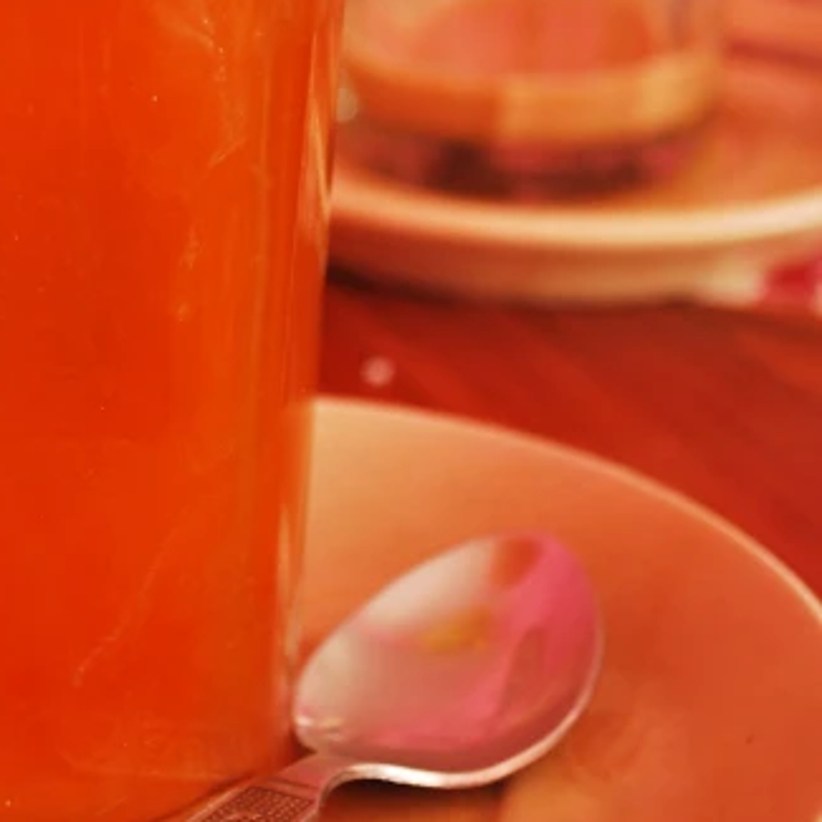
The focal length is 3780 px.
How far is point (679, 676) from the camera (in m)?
0.386
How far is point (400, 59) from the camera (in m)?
0.545
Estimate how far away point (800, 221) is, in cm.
50.9
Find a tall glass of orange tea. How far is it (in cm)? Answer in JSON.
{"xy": [1, 244], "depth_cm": 34.6}
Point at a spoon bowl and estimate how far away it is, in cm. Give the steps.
Pixel: (456, 666)
Endpoints: (304, 747), (593, 595)
Size in the image = √((593 - 304)² + (747 - 595)²) = 327 px
Actual size ≈ 3.4 cm
Depth = focal length × actual size / size in the image = 3780 × 3.4 / 327 = 39.3 cm
